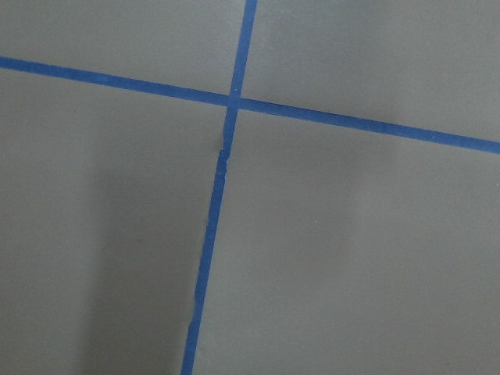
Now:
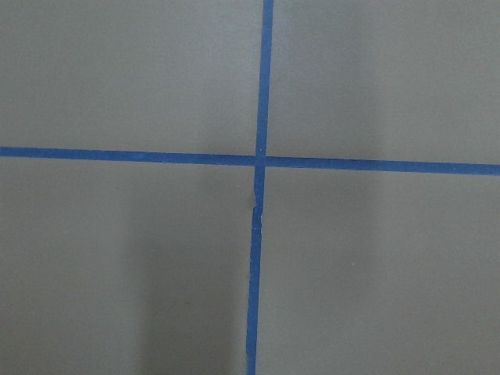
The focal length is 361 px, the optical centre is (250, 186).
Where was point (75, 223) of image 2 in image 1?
[25, 143]
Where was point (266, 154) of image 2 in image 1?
[241, 95]
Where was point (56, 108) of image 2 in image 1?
[15, 13]
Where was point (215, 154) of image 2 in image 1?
[185, 87]
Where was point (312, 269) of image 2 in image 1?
[272, 221]
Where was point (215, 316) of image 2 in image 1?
[166, 258]
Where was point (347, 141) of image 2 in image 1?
[328, 93]
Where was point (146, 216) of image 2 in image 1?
[104, 145]
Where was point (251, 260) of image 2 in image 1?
[211, 205]
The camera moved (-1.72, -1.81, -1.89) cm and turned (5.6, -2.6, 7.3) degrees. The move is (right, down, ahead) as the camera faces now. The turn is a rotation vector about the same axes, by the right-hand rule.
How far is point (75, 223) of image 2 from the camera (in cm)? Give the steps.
Same point in image 1: (25, 143)
Lens distortion: small
Without the rotation = (25, 143) rotated by (-5.6, 2.6, -7.3) degrees = (46, 206)
Shift in x = 46 − 75 = -29 px
Pixels from centre = 46 − 250 = -204 px
Depth = (focal length × move right − pixels from centre × move ahead) / shift = (361 × (-1.72) − (-204) × (-1.89)) / (-29) = (-620.92 − 385.56) / (-29) = -1006.48 / (-29) = 34.7 cm
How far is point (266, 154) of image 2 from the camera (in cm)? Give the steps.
Same point in image 1: (241, 95)
Lens distortion: small
Without the rotation = (241, 95) rotated by (-5.6, 2.6, -7.3) degrees = (248, 133)
Shift in y = 133 − 154 = -21 px
Pixels from centre = 133 − 186 = -53 px
Depth = (focal length × move down − pixels from centre × move ahead) / shift = (361 × (-1.81) − (-53) × (-1.89)) / (-21) = (-653.41 − 100.17) / (-21) = -753.58 / (-21) = 35.9 cm
